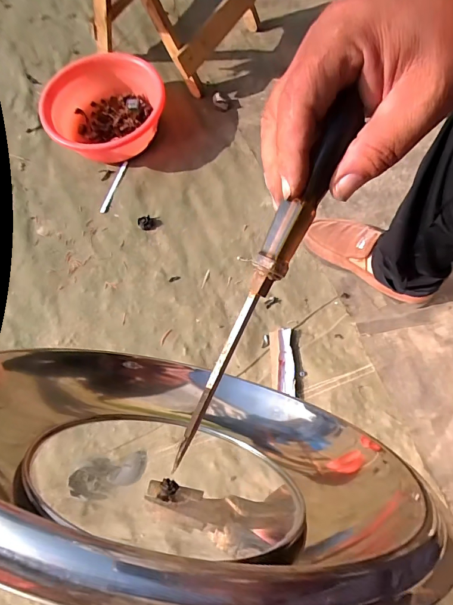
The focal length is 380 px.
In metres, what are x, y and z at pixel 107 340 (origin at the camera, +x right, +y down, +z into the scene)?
(-0.225, 0.073, 0.714)

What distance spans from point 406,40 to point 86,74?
2.717 feet

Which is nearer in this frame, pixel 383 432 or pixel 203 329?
pixel 383 432

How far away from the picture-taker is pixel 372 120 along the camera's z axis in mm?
192

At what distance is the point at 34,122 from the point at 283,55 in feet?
2.00

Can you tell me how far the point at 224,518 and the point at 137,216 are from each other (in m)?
0.67

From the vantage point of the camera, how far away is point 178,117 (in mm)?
881

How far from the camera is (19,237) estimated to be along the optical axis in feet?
2.58

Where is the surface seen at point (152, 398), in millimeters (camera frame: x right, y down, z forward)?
(-59, 77, 302)

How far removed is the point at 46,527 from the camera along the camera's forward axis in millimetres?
102

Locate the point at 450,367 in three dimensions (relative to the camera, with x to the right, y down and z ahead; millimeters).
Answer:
(392, 113, 658)

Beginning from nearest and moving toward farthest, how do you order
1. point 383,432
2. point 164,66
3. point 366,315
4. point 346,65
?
1. point 346,65
2. point 383,432
3. point 366,315
4. point 164,66

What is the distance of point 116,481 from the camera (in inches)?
23.45

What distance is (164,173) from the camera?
0.83 metres

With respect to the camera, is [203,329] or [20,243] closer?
[203,329]

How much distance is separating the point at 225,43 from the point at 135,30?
0.781 ft

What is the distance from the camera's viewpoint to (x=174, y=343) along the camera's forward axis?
2.309 ft

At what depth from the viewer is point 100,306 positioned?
733 mm

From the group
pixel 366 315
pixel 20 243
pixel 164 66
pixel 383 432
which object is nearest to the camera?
pixel 383 432

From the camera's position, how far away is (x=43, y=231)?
79.0 cm

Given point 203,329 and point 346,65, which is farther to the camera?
point 203,329

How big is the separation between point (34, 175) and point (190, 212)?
364mm

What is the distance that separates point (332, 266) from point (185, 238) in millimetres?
297
